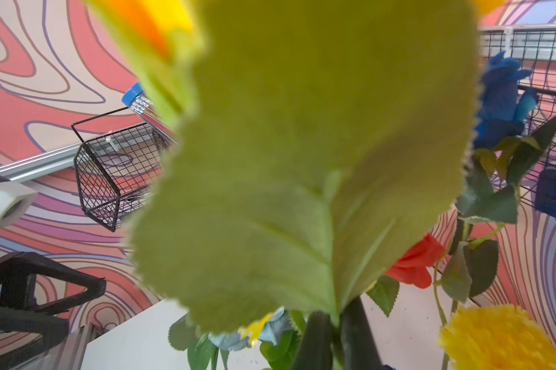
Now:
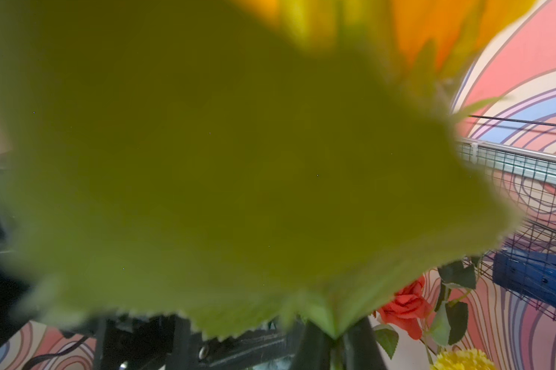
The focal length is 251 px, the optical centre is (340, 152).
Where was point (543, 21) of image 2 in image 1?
out of view
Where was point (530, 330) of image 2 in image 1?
out of view
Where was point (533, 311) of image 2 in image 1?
out of view
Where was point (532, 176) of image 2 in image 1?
out of view
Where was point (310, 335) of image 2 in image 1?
on the gripper
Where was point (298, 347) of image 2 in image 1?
on the gripper
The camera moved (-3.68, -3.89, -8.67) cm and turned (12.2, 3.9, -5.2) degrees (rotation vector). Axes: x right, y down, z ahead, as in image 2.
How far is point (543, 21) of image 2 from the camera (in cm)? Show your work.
In image 1: out of view, so can't triangulate
Depth by eye ≈ 35.6 cm
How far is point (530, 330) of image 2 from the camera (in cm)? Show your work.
In image 1: out of view, so can't triangulate
Depth by eye ≈ 42.5 cm
